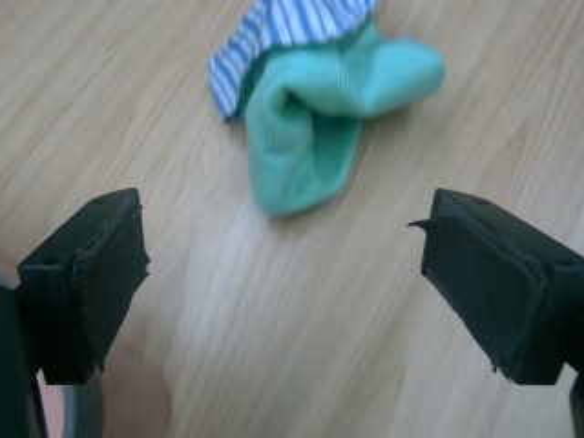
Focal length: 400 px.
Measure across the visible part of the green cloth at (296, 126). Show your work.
Real span: about 9.3 cm
Opposite edges: (250, 174), (382, 40)
Apparent span = sqrt((382 - 250)^2 + (174 - 40)^2) = 188 px
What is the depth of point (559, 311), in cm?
6.9
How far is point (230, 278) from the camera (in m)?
0.22
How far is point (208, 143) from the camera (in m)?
0.26
